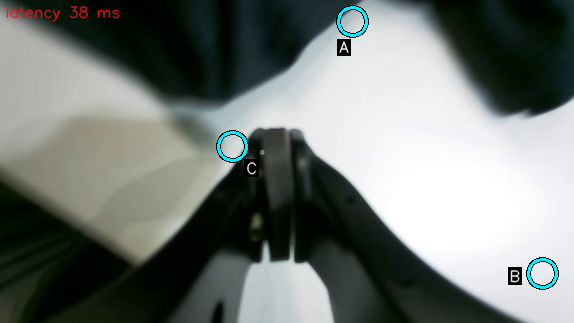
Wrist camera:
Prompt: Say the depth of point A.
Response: 15.5 cm

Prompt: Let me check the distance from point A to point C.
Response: 8.4 cm

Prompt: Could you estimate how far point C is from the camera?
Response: 14.2 cm

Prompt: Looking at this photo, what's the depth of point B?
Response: 17.5 cm

